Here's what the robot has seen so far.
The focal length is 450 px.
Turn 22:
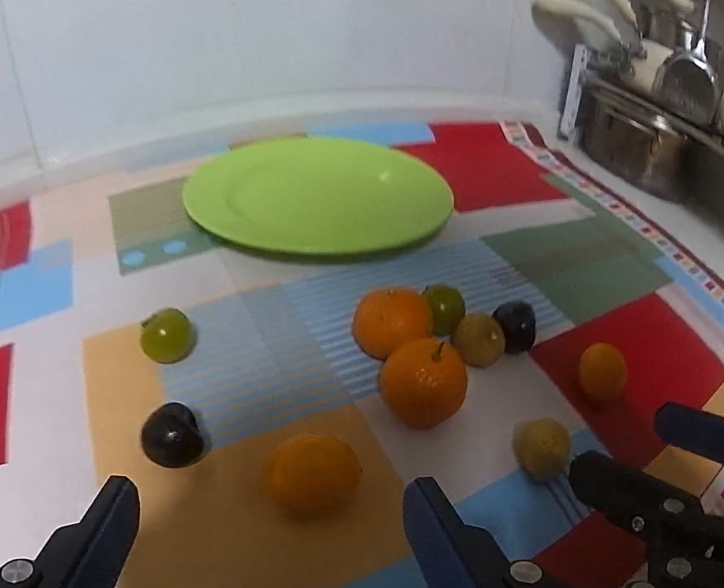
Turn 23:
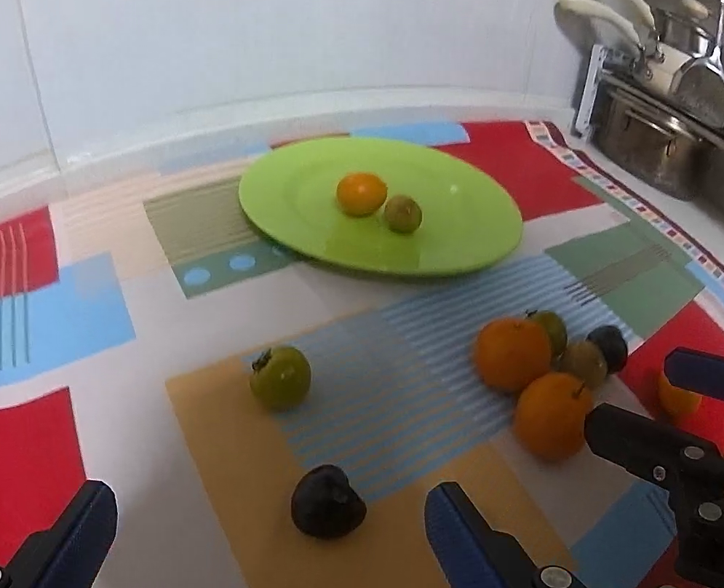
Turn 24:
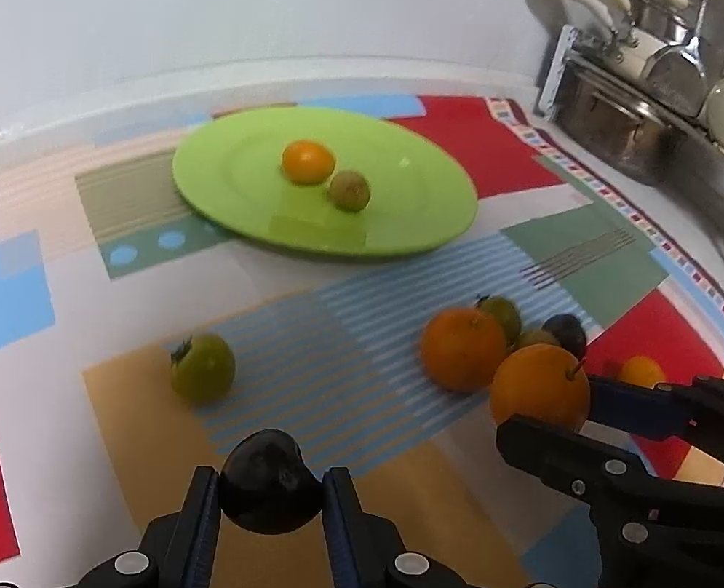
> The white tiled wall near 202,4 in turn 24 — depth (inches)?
11.7
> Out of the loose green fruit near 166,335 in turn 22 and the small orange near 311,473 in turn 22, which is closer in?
small orange
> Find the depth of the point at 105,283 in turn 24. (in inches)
8.4
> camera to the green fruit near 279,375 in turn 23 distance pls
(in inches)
7.4
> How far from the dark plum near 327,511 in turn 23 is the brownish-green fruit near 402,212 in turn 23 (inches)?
8.2
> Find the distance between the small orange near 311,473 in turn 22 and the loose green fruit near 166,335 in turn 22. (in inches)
4.2
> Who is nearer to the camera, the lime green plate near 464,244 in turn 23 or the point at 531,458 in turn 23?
point at 531,458 in turn 23
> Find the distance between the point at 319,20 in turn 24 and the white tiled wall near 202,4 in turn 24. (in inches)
4.6
